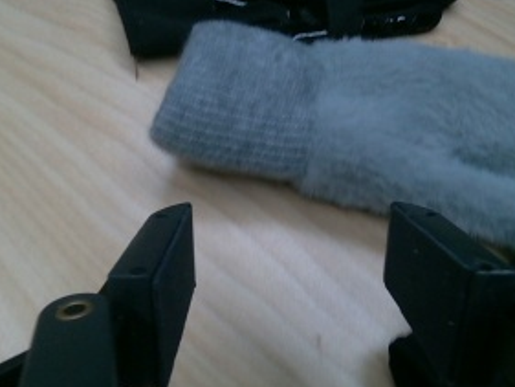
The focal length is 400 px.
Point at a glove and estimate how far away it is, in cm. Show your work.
Position in the image: (473, 134)
Endpoints: (386, 213), (428, 46)
Size in the image = sqrt((428 - 386)**2 + (213 - 46)**2) = 172 px
Real size ~ 7.7 cm
Depth = focal length * real size / size in the image = 400 * 7.7 / 172 = 17.9 cm
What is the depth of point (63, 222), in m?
0.164
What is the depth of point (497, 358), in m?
0.071
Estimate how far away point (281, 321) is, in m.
0.152
